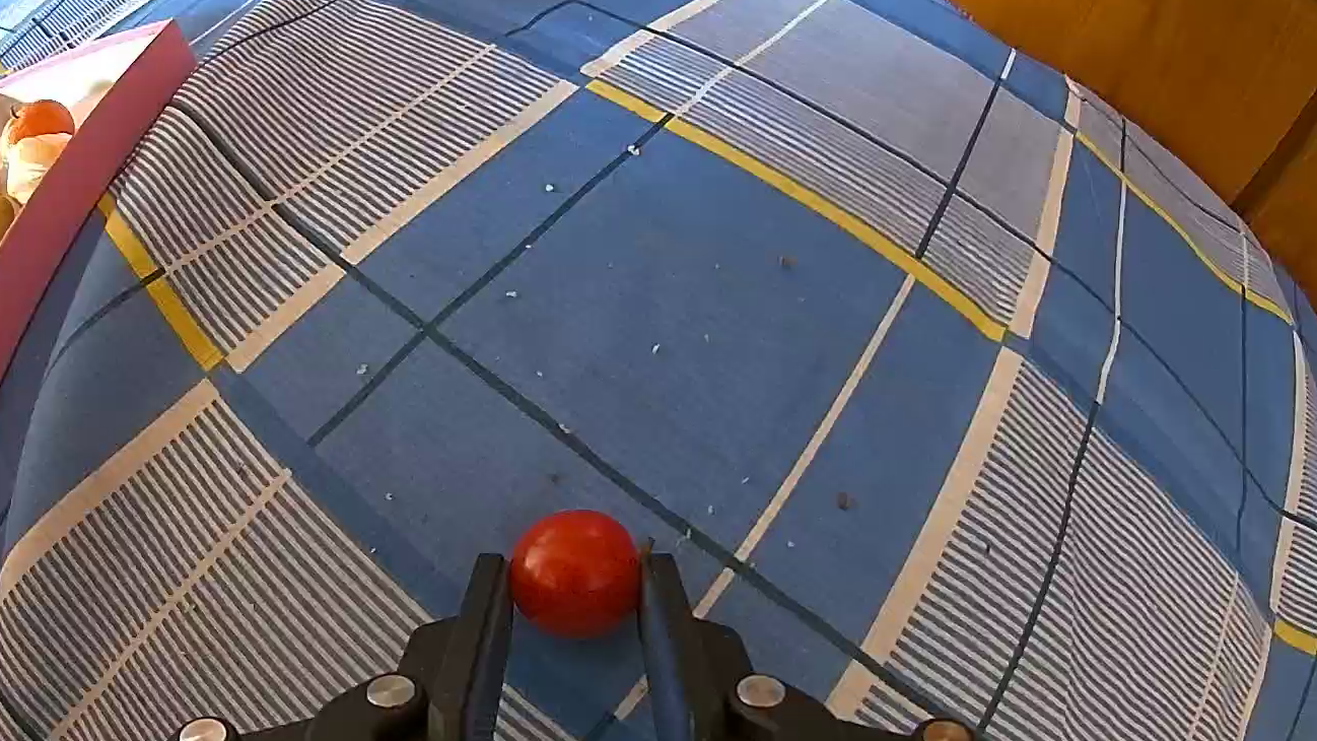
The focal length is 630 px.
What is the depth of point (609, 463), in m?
0.145
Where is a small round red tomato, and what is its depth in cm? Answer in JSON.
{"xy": [575, 575], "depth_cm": 11.3}
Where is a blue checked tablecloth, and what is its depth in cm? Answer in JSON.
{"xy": [789, 326], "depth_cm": 16.2}
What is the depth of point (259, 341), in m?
0.159
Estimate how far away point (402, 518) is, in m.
0.139
